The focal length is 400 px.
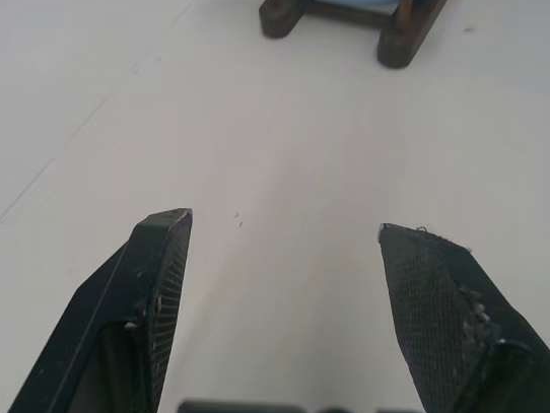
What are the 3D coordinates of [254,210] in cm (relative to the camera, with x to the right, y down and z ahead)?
(-1.2, 0.2, 22.0)

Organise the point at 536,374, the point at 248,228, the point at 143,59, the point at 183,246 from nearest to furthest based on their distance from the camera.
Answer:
the point at 536,374 < the point at 183,246 < the point at 248,228 < the point at 143,59

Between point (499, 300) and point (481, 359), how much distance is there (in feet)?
0.034

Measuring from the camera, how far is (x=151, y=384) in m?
0.066

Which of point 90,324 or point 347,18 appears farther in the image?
point 347,18

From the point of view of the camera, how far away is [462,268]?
0.072 m

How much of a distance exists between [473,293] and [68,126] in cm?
28.5

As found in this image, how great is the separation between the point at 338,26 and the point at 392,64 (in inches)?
2.09

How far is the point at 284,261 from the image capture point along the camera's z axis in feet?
0.638

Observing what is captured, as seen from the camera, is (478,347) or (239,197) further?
(239,197)

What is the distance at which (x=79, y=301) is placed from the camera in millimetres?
64

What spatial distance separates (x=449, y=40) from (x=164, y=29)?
0.208 metres

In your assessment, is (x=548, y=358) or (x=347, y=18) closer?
(x=548, y=358)

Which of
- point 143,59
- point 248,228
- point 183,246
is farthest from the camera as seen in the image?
point 143,59

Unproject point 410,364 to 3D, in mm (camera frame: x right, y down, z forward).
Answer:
(29, 34, 86)

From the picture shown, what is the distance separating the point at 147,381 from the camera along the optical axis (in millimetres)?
66

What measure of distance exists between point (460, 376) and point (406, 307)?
2.2 cm

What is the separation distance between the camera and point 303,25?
0.287 metres

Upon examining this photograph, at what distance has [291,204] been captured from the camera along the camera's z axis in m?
0.218

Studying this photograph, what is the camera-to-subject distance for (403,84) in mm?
253

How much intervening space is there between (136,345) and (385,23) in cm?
26.6

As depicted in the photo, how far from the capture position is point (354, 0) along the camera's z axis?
9.80 inches

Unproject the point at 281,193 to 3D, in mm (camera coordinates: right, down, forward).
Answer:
(4, -7, 224)
